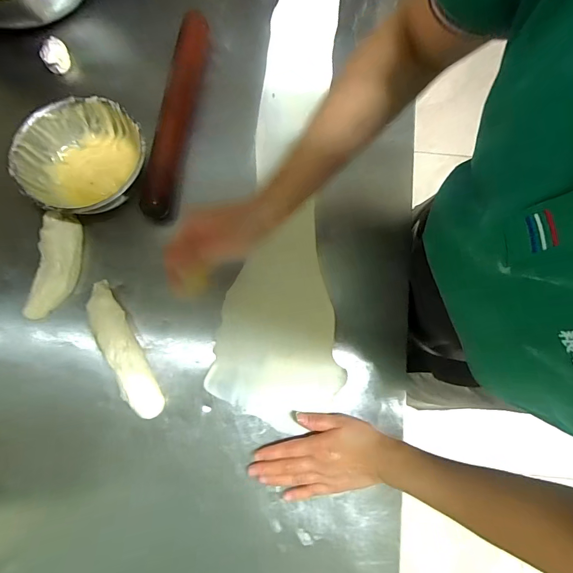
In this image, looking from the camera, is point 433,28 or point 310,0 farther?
point 310,0

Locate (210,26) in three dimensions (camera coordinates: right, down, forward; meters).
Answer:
(-0.118, -0.401, 0.544)

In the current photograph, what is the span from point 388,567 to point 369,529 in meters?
0.047

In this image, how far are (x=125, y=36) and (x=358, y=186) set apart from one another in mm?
553

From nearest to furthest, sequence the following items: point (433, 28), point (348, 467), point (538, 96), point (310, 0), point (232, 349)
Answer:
point (538, 96) < point (433, 28) < point (348, 467) < point (232, 349) < point (310, 0)

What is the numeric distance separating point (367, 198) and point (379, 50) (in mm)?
252

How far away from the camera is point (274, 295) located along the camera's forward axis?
0.498 meters

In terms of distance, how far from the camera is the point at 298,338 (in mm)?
493

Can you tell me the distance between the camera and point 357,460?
420mm

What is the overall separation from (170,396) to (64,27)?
1.993 feet

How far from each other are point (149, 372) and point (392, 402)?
32.6 centimetres

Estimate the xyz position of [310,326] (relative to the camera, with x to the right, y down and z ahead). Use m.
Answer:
(0.035, 0.056, 0.500)

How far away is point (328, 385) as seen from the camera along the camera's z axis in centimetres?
47.0

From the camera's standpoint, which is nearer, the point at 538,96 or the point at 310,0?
the point at 538,96

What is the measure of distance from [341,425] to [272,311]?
17.3 centimetres

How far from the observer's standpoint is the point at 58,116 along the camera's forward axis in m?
0.477

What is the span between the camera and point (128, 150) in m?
0.498

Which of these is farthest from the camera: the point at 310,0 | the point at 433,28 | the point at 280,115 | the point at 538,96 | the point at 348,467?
the point at 310,0

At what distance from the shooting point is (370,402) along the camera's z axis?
18.52 inches

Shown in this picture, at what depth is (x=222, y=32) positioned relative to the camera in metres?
0.557

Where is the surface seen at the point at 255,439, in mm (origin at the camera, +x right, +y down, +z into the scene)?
(-41, 200, 460)

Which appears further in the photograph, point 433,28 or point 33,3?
point 33,3

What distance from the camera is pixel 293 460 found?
43.6 cm
